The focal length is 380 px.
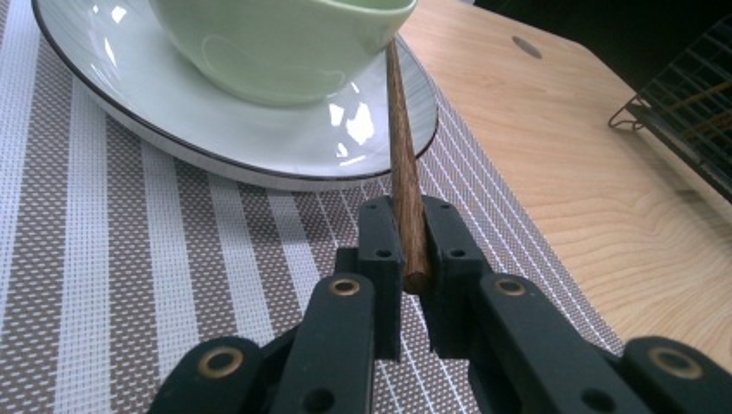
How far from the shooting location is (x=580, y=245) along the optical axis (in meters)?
0.243

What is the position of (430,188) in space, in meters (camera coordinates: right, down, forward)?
(0.036, -0.010, 0.212)

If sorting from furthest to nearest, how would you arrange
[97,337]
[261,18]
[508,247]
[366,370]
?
[508,247], [261,18], [97,337], [366,370]

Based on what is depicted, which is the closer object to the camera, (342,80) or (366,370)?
(366,370)

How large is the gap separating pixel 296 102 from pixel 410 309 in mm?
108

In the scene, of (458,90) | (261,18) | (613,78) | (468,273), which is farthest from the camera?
(613,78)

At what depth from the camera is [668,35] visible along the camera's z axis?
117.9 centimetres

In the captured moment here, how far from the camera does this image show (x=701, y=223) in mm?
362

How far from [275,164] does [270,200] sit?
1.6 centimetres

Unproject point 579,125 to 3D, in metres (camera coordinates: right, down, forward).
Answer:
(0.221, -0.085, 0.388)

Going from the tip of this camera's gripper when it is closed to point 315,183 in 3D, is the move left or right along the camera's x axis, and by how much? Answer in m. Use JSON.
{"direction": "left", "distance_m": 0.028}

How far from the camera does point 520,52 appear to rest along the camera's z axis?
1.530 ft

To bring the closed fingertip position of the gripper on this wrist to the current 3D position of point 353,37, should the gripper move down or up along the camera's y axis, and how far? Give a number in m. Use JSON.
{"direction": "up", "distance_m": 0.072}

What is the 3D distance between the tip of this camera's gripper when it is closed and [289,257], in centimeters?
5.3

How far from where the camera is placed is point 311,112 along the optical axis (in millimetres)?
195

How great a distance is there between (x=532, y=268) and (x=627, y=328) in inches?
2.59

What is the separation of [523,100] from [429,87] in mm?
194

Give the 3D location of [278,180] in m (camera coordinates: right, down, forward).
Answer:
(-0.031, -0.009, 0.130)

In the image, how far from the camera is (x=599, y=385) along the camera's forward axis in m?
0.049

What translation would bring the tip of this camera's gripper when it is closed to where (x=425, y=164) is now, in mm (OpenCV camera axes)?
(26, -33, 111)

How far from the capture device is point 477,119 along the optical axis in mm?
294

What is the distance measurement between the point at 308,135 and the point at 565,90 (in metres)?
0.389

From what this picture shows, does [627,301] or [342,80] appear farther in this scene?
[627,301]

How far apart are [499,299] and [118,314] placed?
10.7cm

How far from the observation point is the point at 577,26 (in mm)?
1435

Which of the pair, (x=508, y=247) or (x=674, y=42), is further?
(x=674, y=42)

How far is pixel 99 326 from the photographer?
0.105 meters
